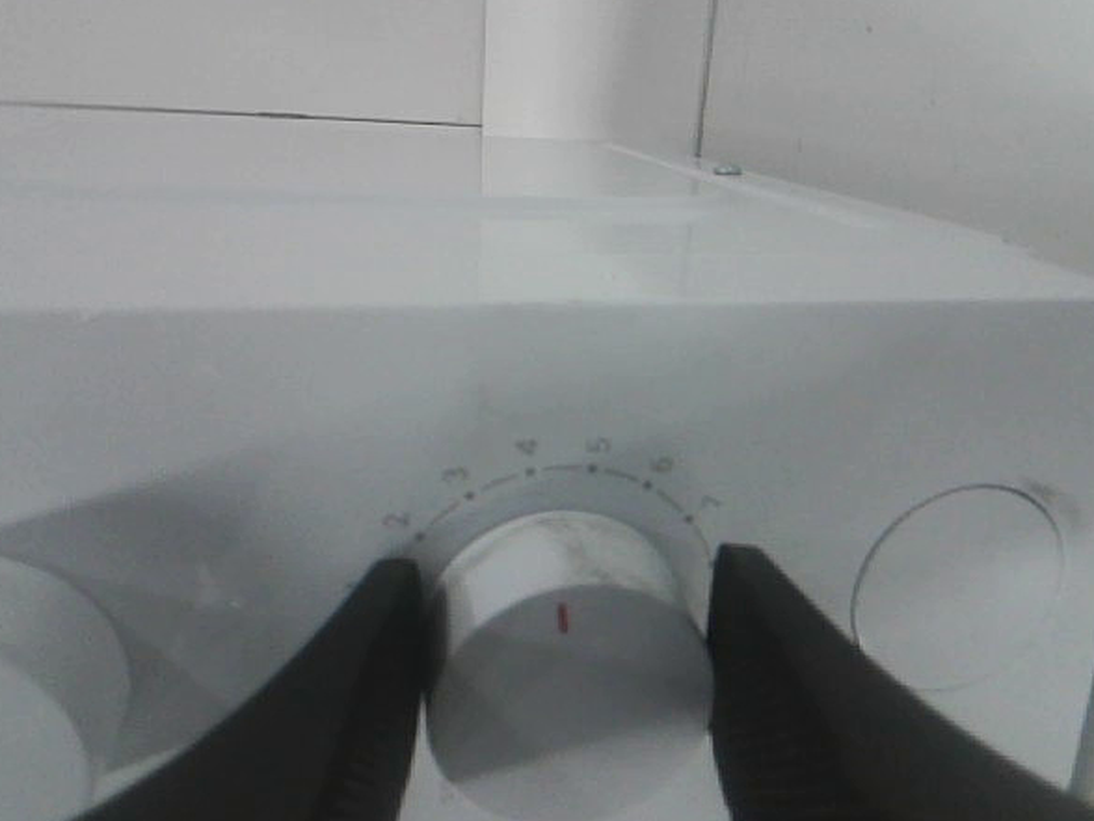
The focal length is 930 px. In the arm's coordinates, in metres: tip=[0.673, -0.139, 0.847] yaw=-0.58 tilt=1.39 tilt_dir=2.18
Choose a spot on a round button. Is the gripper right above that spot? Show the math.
Round button: at (955, 589)
Going straight down, the gripper lands at: (555, 628)
Gap right in the picture ≈ 0.001 m
Gap up in the picture ≈ 0.003 m
Picture right, in the arm's axes = (cos(yaw), sin(yaw)) = (cos(-0.58), sin(-0.58)) = (0.836, -0.548)
Picture up, in the arm's axes = (-sin(yaw), cos(yaw)) = (0.548, 0.836)
Move = gap right × picture right + gap up × picture up = 0.001 × (0.836, -0.548) + 0.003 × (0.548, 0.836) = (0.002, 0.002) m
New position = tip + move = (0.673, -0.139) + (0.002, 0.002) = (0.675, -0.137) m
Length of the move = √(0.002² + 0.002²) = 0.003 m
Lined up (within 0.02 m)? 0.003 < 0.02, so yes
